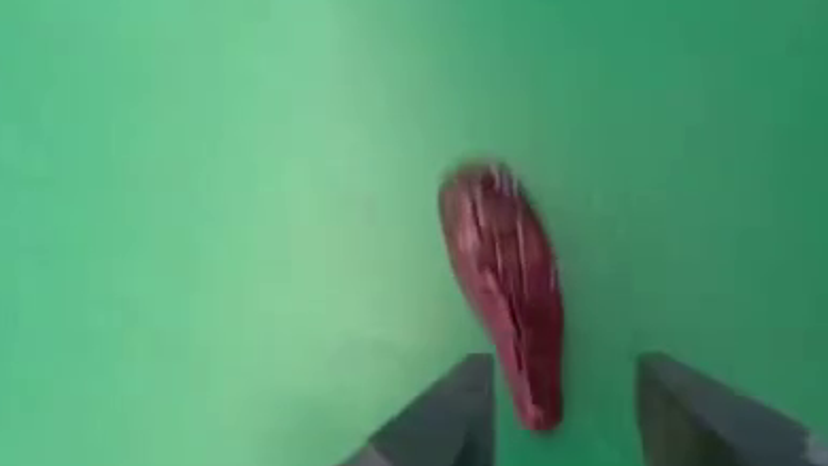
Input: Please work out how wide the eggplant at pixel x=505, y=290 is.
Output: Approx. 2.0 centimeters
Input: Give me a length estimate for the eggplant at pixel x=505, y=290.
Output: Approx. 6.2 centimeters
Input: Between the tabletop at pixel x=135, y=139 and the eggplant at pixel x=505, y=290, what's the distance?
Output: Approx. 10.5 centimeters
